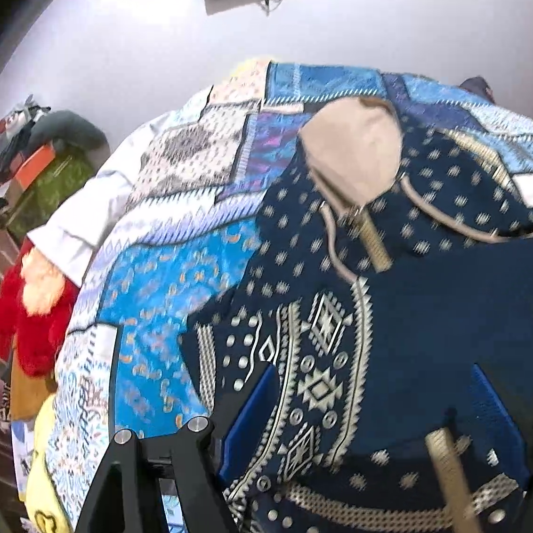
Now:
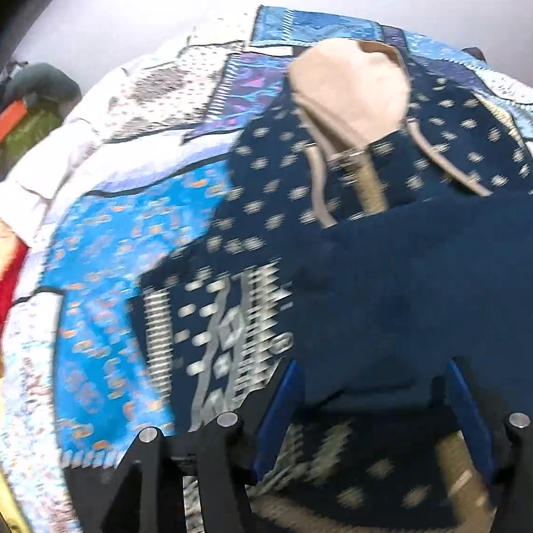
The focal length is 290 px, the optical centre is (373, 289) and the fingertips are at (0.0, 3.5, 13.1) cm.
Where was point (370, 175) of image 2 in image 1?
[370, 228]
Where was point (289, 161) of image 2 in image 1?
[307, 219]
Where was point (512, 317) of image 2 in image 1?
[492, 336]
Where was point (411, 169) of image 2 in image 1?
[405, 219]
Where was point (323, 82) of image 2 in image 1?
[329, 147]
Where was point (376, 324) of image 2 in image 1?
[379, 348]
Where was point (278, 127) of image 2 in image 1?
[296, 190]
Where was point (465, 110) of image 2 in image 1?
[450, 159]
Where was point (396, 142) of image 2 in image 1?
[388, 200]
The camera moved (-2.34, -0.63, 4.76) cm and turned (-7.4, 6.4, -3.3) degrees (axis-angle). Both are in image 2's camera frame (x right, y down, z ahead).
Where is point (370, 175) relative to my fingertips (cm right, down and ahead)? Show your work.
Match in image 1: (370, 228)
Lens distortion: small
Corrected for the turn = (370, 228) rotated by (7.4, -6.4, 3.3) degrees = (341, 186)
Disparity in x = 341 − 370 = -29 px
Pixels from centre = 341 − 373 = -32 px
Depth = (focal length × move right − pixels from centre × move ahead) ÷ disparity = (290 × (-2.34) − (-32) × 4.76) ÷ (-29) = (-678.6 − (-152.32)) ÷ (-29) = -526.28 ÷ (-29) = 18.1 cm
Right of the camera ≈ -0.2 cm
Down from the camera ≈ -7.6 cm
From the fingertips = (right, down, depth) − fingertips = (-0.2, -7.6, 18.1) − (0.0, 3.5, 13.1) = (-0.2, -11.1, 5.0) cm
Between the fingers? no
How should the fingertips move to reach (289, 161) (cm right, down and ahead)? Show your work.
Match in image 1: (307, 219)
Lens distortion: too large to triangulate
Estimated depth ≈ 20.6 cm
Right of the camera ≈ -6.6 cm
Down from the camera ≈ -10.1 cm
From the fingertips = (right, down, depth) − fingertips = (-6.6, -10.1, 20.6) − (0.0, 3.5, 13.1) = (-6.6, -13.6, 7.5) cm
Between the fingers? no
